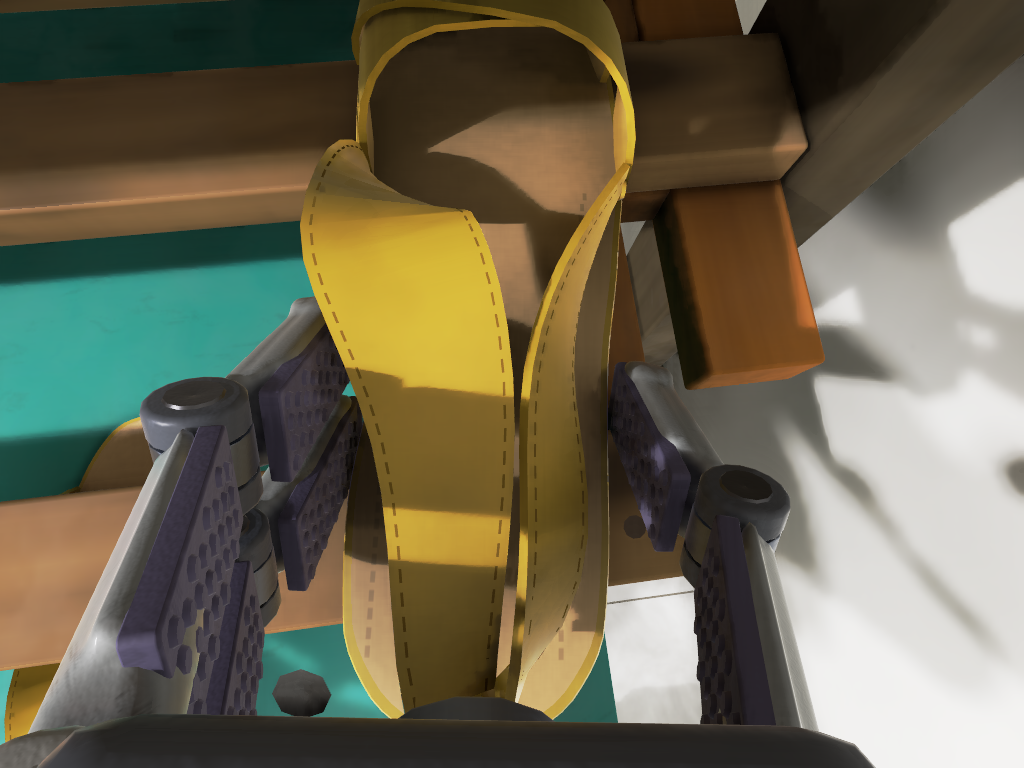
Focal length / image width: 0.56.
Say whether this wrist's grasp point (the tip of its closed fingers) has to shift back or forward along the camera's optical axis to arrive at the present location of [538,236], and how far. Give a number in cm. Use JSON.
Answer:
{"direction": "forward", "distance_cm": 2.7}

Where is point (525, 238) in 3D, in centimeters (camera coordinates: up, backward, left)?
(4.0, -15.9, -0.4)

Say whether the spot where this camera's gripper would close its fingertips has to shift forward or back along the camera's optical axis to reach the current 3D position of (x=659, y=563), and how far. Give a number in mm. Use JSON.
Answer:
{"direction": "forward", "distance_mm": 40}

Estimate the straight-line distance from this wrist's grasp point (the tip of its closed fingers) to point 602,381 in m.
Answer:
0.033

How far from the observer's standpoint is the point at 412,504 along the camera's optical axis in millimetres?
106

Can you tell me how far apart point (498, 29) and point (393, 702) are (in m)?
0.185

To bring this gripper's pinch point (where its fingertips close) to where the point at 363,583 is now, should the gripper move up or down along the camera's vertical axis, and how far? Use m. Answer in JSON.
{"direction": "down", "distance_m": 0.036}

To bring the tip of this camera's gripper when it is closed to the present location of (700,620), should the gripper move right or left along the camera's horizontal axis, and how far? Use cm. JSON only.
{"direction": "right", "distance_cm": 3.6}

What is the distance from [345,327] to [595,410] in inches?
2.53

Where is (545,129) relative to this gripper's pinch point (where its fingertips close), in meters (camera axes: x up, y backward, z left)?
(0.083, -0.038, -0.016)

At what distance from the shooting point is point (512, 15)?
131 mm

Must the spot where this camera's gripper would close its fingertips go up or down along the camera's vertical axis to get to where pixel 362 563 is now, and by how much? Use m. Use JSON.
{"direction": "down", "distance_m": 0.032}

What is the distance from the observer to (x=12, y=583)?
0.162 m

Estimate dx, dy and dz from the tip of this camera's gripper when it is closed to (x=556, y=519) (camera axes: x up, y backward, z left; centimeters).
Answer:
(-1.7, 2.3, -1.4)

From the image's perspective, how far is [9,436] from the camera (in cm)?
32.5

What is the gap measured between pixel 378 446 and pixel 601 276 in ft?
0.262

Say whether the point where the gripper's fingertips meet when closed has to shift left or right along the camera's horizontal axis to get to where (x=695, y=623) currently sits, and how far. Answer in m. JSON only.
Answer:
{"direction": "right", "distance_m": 0.035}

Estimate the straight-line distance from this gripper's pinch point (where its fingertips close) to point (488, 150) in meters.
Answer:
0.083

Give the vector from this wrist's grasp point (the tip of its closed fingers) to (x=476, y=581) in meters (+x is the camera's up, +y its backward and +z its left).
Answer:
(-0.028, 0.027, 0.000)

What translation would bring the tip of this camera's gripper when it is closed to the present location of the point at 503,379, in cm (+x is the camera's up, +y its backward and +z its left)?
(0.9, 2.0, -0.4)
